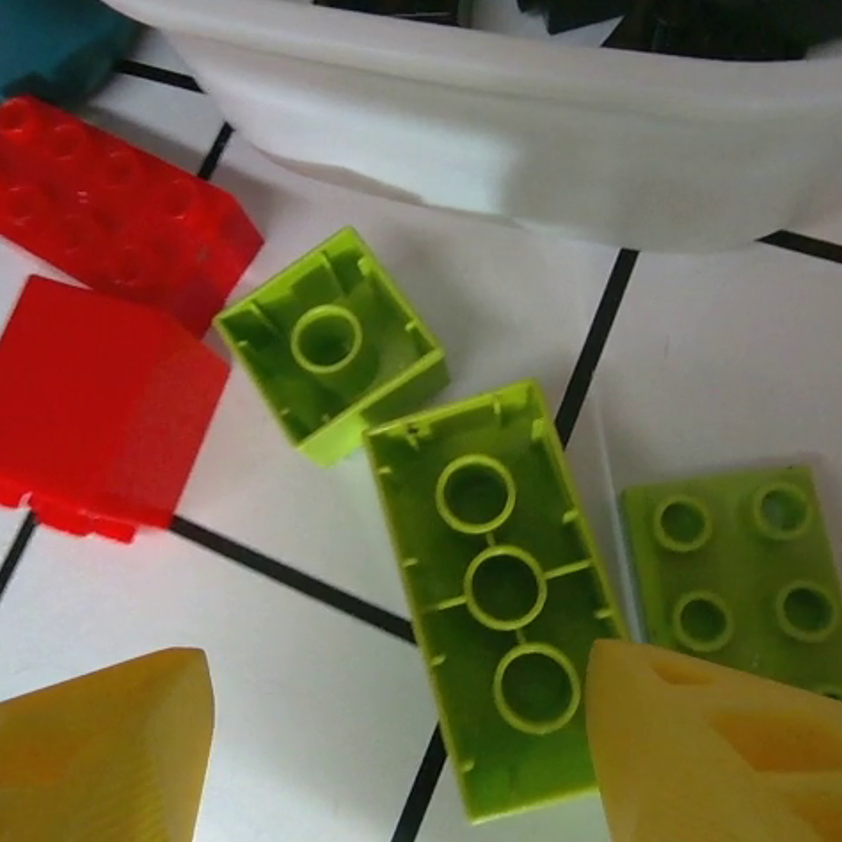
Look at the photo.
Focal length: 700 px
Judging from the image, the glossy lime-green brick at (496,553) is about 6.3 cm long.
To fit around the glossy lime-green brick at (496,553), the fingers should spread 3.1 cm.
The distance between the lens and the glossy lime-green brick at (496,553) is 11.4 cm.
